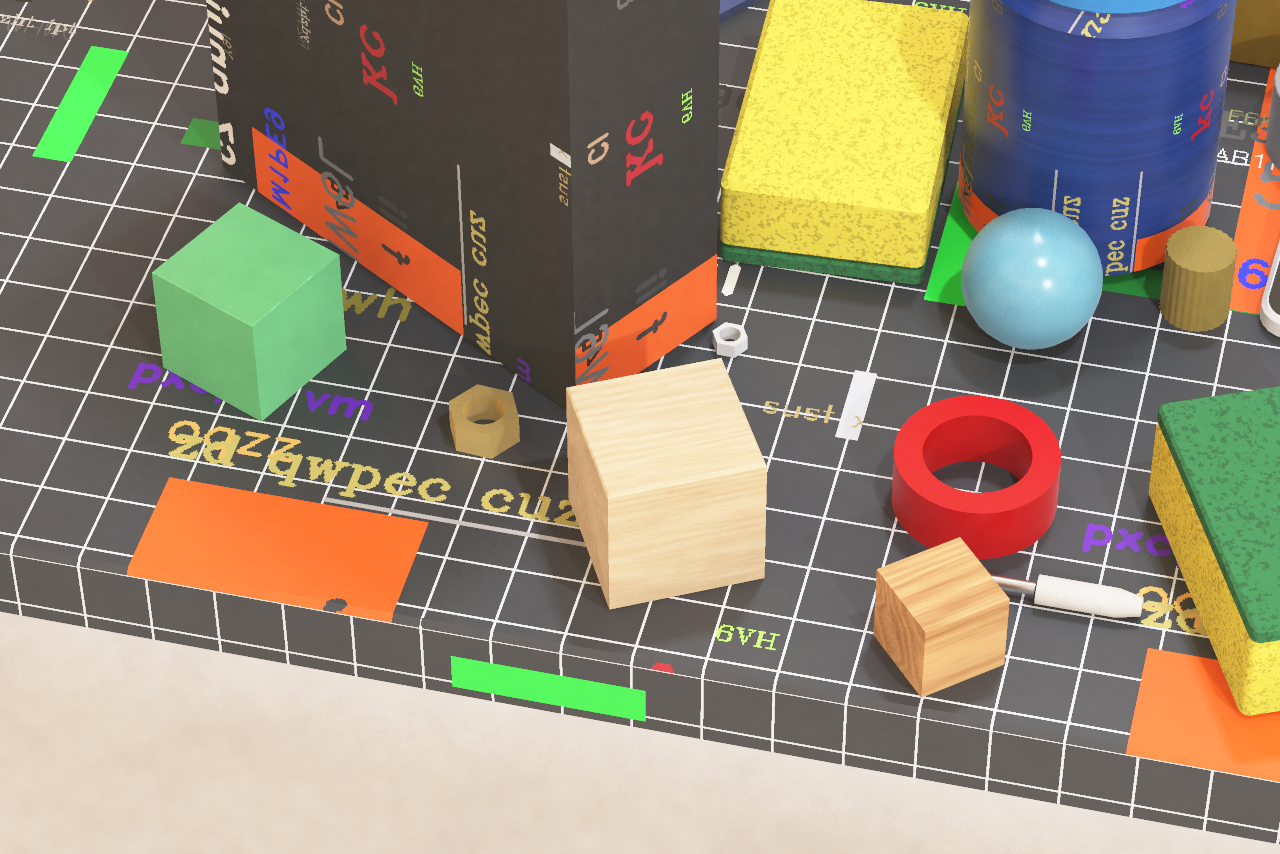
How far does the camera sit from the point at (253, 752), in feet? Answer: 6.8ft
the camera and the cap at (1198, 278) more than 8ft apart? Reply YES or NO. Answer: NO
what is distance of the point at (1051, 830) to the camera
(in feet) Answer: 6.6ft
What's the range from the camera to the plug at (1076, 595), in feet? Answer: 3.8ft
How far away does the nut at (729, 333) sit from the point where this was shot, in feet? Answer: 4.1ft
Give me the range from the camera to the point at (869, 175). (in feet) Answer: 4.1ft
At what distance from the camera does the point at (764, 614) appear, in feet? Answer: 3.8ft
